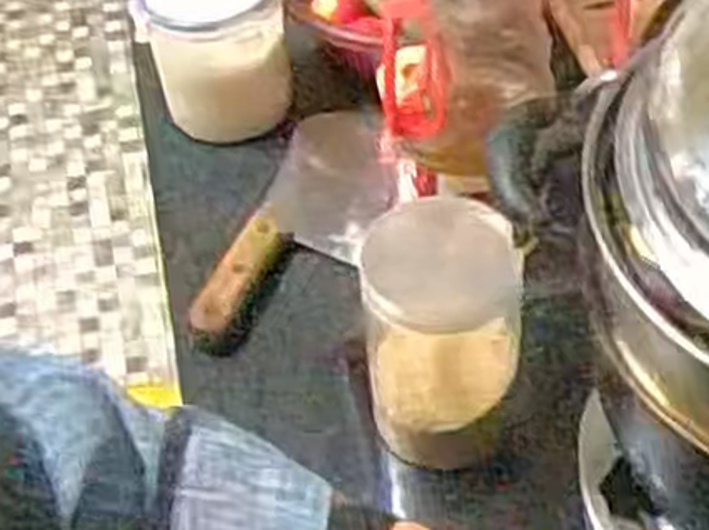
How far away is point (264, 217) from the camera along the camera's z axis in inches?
33.58

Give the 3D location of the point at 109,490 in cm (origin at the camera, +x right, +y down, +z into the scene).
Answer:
(-8.6, 7.9, 45.3)

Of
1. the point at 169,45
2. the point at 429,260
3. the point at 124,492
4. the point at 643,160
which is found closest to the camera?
the point at 124,492

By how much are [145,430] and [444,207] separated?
0.788 ft

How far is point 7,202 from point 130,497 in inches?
64.24

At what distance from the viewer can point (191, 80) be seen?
0.88 metres

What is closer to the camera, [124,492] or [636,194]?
[124,492]

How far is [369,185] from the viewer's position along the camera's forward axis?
89.3cm

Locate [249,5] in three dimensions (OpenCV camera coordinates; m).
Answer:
(-0.071, -0.176, 0.856)

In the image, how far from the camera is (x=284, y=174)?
2.945 ft

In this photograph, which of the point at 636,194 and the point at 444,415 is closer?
the point at 636,194

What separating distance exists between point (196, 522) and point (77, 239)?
1.56m

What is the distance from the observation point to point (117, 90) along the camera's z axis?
2184mm

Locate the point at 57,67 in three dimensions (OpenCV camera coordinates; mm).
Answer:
(-511, -341, 2196)

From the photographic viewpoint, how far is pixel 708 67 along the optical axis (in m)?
0.53

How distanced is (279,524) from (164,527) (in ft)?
0.13

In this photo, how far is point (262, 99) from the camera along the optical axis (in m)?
0.88

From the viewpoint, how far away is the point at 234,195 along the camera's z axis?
0.90 m

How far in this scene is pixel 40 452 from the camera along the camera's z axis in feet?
1.44

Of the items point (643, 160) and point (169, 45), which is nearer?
point (643, 160)

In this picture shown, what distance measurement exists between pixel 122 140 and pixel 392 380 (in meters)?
1.44

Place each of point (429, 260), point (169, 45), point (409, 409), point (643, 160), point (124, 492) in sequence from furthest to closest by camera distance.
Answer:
point (169, 45)
point (409, 409)
point (429, 260)
point (643, 160)
point (124, 492)

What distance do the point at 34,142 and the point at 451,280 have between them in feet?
5.13
